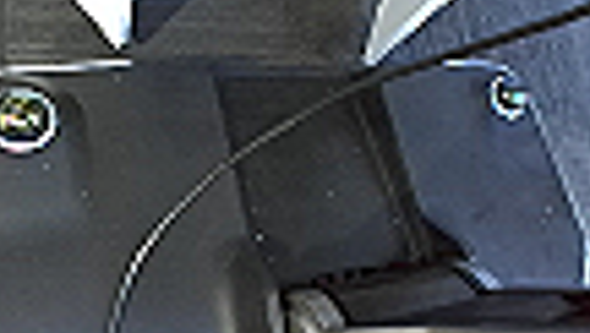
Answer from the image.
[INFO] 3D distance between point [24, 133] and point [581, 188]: 106.9 cm.
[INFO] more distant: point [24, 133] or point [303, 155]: Point [303, 155].
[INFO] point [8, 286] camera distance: 36.7 cm.
